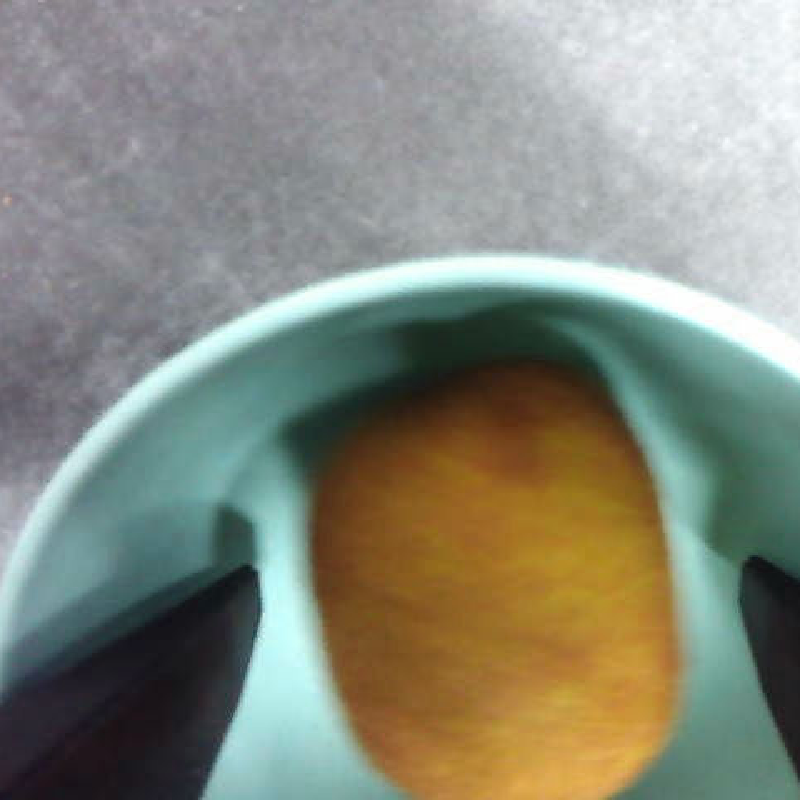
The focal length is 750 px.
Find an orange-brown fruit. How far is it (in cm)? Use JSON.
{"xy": [494, 570], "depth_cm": 9.9}
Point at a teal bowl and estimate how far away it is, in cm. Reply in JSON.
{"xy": [775, 465], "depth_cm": 10.5}
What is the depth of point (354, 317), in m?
0.088
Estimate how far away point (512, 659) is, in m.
0.104
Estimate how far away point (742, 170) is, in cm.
13.8
